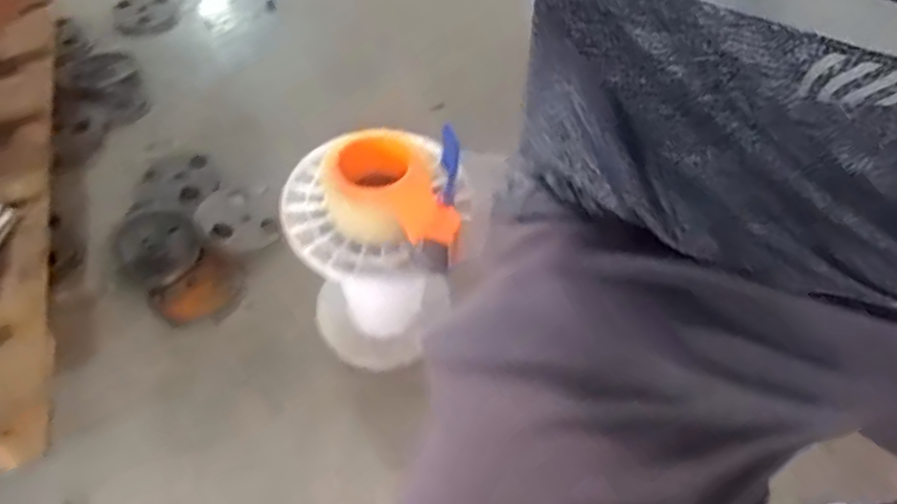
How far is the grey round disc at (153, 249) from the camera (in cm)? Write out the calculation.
Endpoints: (113, 246), (203, 246)
Actual size: about 12.1 cm
Size in the image = 203 - 113 = 90 px
Focal length: about 640 px
Depth = focal length * actual size / size in the image = 640 * 12.1 / 90 = 86.0 cm
